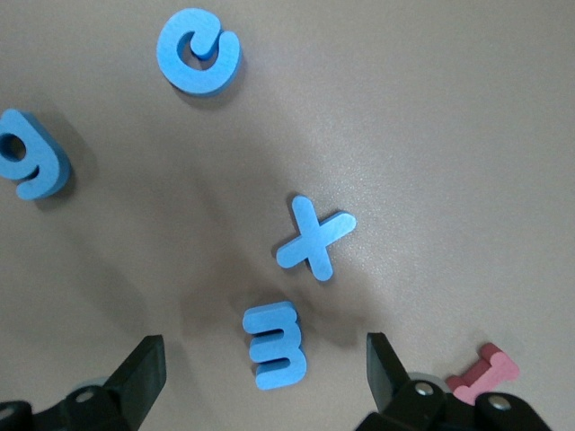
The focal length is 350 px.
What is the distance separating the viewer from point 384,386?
0.122 metres

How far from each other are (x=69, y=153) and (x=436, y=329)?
0.587 ft

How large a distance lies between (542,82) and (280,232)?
0.434 feet

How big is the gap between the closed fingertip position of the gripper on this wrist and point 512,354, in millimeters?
118

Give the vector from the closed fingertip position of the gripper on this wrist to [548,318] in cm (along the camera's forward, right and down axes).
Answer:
(0.0, 13.4, -1.1)

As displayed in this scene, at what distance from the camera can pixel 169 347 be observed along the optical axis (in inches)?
6.09

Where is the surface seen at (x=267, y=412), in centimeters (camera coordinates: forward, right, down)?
(16.1, -1.0, 9.1)

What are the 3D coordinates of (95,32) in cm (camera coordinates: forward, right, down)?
(13.8, -7.8, -7.4)

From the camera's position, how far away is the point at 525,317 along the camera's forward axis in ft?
0.536

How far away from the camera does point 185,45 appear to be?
139mm

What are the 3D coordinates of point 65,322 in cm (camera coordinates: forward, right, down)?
(15.1, -9.8, 4.6)

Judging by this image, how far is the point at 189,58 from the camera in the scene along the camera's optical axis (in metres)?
0.141

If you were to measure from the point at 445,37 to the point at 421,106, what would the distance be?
3.0 cm

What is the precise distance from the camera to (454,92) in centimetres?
15.0

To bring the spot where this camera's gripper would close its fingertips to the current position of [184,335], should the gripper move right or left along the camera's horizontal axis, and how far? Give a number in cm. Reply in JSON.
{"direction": "left", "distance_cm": 3.6}

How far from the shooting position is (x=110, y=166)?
0.145 m

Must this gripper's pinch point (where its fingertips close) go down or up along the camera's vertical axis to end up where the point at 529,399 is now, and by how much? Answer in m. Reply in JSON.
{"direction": "down", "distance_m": 0.029}

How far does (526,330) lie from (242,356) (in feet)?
0.443

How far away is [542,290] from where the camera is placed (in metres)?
0.162

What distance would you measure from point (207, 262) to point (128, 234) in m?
0.036

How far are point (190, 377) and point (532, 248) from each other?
6.61 inches

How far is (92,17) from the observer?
5.42 inches
